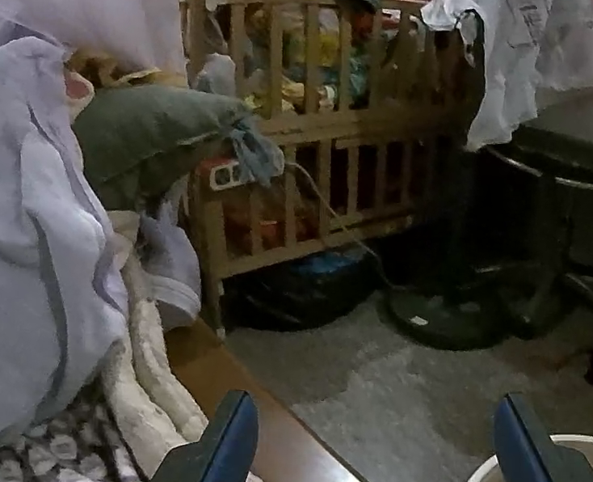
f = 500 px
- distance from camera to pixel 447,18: 104.4 cm
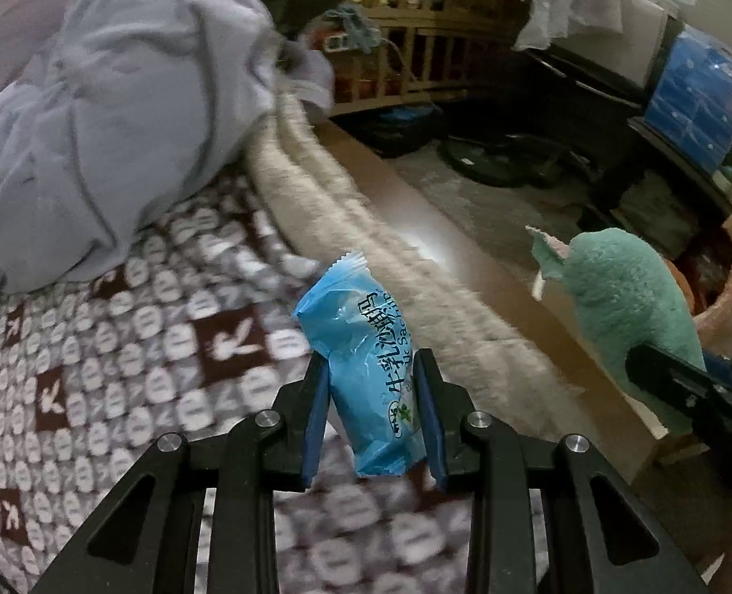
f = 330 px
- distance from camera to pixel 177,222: 24.1 cm
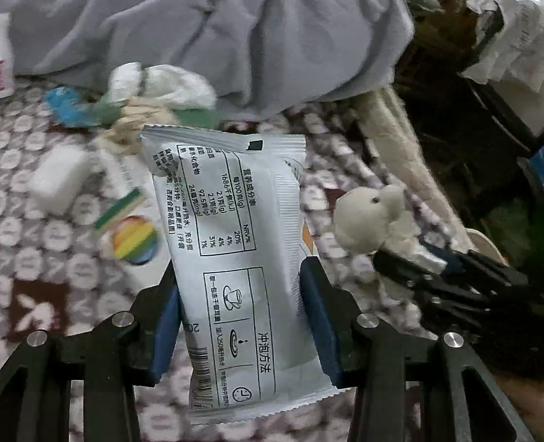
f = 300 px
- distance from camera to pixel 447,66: 112.8 cm
